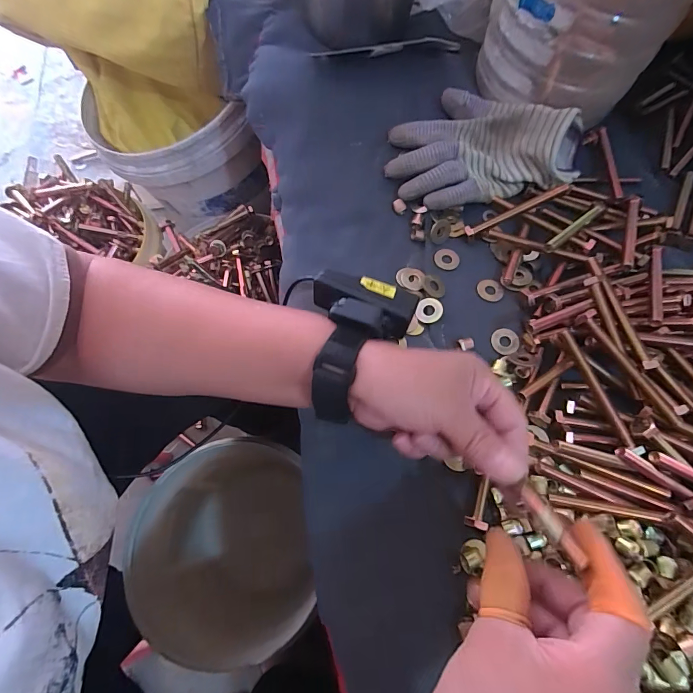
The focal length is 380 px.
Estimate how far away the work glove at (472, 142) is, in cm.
39.9
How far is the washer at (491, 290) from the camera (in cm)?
36.4
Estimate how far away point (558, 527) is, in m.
0.197
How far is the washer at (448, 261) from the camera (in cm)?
37.9
